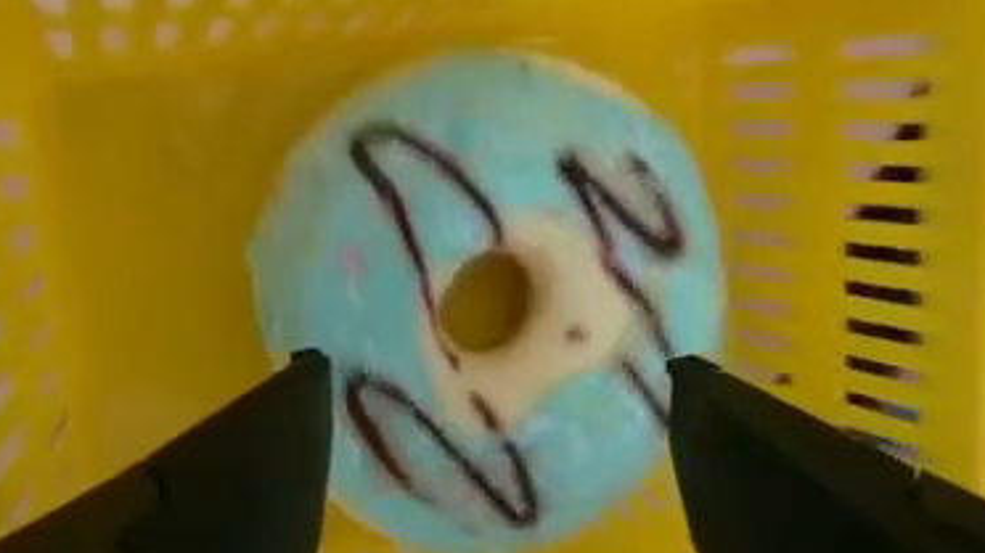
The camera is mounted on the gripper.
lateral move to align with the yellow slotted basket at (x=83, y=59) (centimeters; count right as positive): -6.0
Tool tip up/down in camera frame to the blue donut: up
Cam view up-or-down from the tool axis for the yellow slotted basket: up
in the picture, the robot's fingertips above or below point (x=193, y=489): above
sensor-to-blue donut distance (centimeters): 12.1
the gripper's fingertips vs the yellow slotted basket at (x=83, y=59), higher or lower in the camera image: lower
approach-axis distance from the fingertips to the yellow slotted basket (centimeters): 3.3
